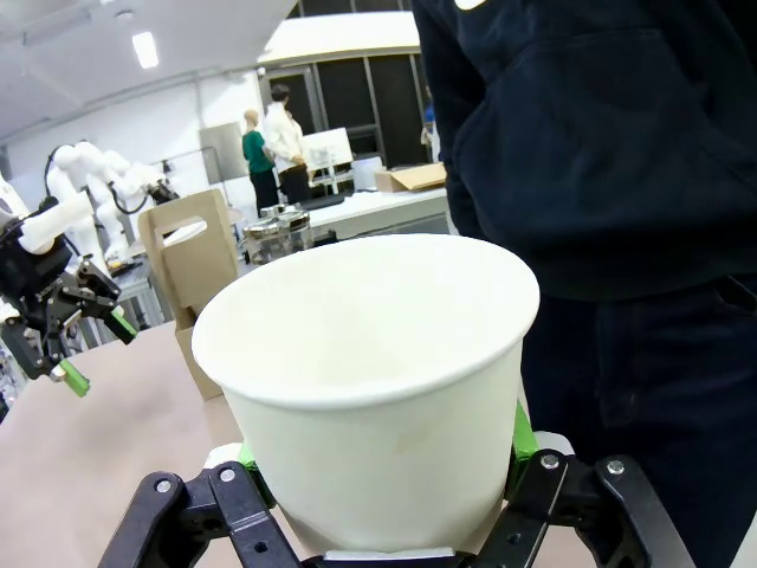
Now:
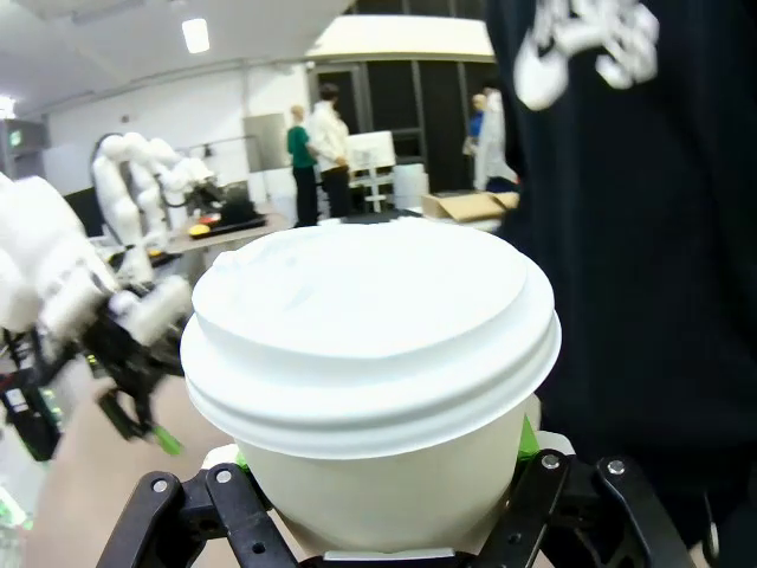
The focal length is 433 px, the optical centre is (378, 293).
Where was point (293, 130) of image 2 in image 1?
[248, 135]
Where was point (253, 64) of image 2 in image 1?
[205, 76]
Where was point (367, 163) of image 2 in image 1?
[325, 162]
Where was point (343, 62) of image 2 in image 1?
[294, 65]
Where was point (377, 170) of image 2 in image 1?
[336, 168]
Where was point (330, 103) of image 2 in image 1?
[282, 104]
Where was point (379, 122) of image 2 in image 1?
[333, 121]
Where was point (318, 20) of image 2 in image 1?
[266, 24]
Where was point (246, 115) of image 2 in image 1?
[202, 127]
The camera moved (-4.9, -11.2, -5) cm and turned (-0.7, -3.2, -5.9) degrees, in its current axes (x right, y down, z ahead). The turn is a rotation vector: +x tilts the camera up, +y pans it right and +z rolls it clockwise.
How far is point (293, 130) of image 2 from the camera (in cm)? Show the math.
Match in image 1: (248, 135)
Lens distortion: too large to triangulate
Depth ≈ 441.5 cm
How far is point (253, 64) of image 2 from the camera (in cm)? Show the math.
Match in image 1: (205, 76)
Lens distortion: too large to triangulate
Depth ≈ 544.6 cm
